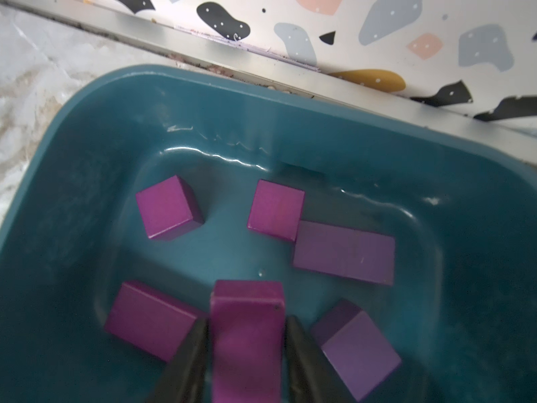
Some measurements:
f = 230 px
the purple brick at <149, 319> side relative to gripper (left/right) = left
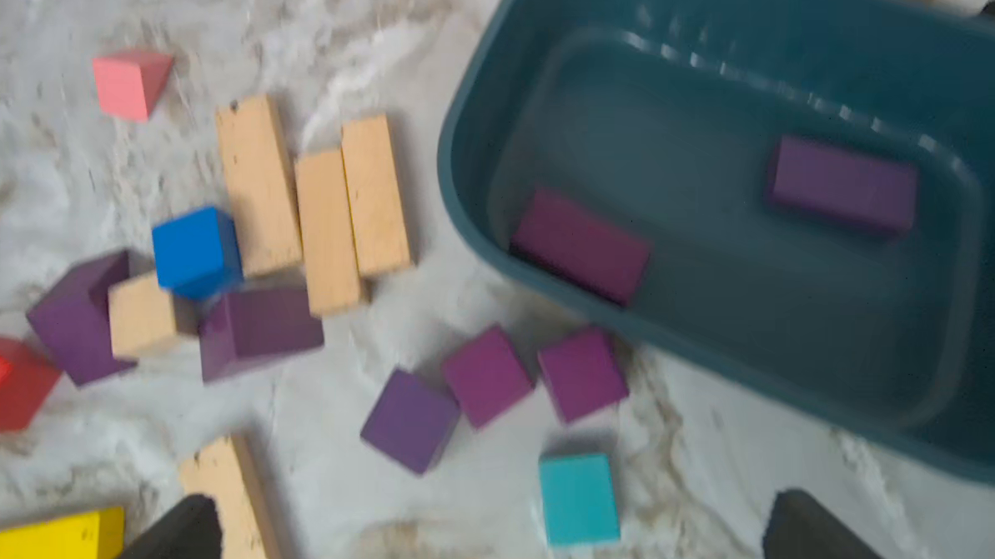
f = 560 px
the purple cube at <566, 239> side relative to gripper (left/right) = right
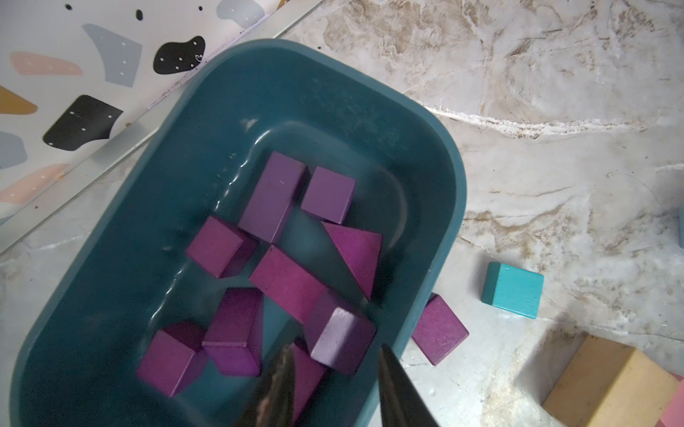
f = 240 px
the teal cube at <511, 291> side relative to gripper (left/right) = right
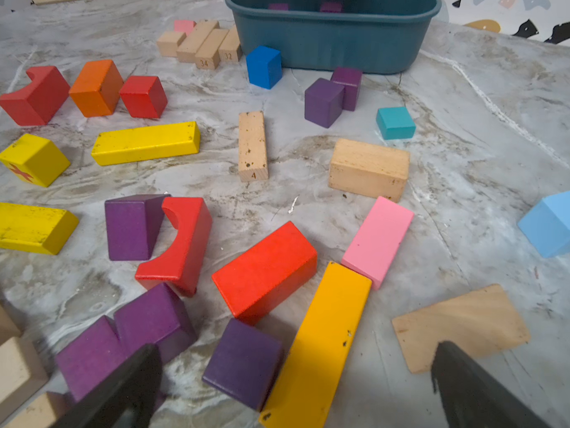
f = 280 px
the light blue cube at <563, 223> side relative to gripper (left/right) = right
